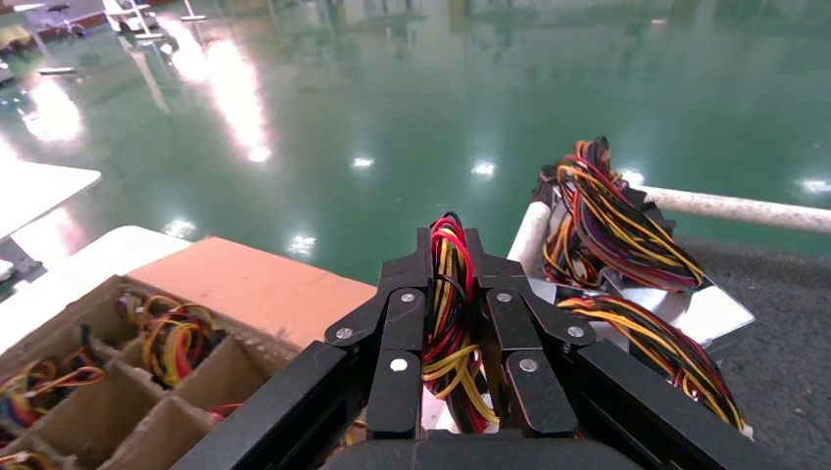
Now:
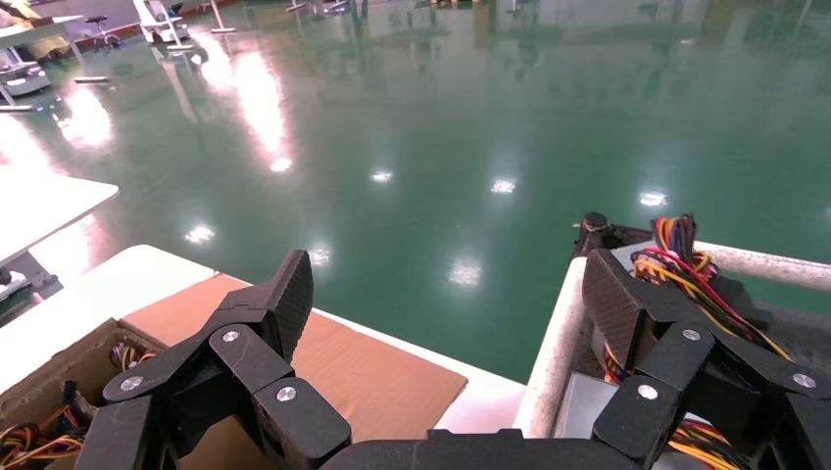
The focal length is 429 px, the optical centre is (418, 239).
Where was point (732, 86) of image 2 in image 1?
[697, 64]
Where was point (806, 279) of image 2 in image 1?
[723, 211]
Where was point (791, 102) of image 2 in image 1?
[751, 78]
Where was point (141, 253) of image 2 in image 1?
[127, 231]
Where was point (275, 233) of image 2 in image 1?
[258, 218]
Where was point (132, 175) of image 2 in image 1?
[107, 167]
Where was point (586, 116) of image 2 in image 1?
[559, 95]
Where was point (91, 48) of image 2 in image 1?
[54, 38]
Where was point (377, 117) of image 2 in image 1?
[355, 102]
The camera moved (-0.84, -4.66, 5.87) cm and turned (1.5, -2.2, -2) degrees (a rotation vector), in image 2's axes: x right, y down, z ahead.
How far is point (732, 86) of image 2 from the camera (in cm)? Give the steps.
Same point in image 1: (697, 64)
Lens distortion: small
Corrected for the turn = (697, 64) rotated by (-1.5, 2.2, 2) degrees = (724, 83)
Disparity in x = 724 - 732 = -8 px, too small to triangulate
Estimated depth: about 287.1 cm
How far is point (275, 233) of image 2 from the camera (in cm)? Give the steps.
Same point in image 1: (258, 218)
Lens distortion: small
Corrected for the turn = (258, 218) rotated by (-1.5, 2.2, 2) degrees = (277, 224)
Disparity in y = 224 - 233 = -9 px, too small to triangulate
Estimated depth: about 216.9 cm
